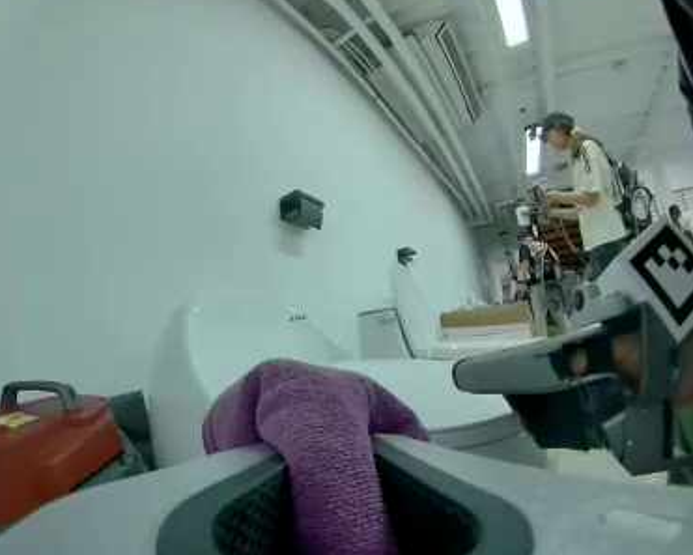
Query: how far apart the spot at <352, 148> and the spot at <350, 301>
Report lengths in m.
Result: 1.058 m
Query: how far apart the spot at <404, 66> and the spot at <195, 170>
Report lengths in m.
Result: 2.136 m
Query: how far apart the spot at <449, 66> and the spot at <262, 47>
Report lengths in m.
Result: 1.732 m
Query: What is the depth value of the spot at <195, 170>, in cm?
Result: 84.3 cm
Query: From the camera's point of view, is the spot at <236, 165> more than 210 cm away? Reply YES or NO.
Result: NO
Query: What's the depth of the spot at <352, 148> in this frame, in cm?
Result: 182.3 cm
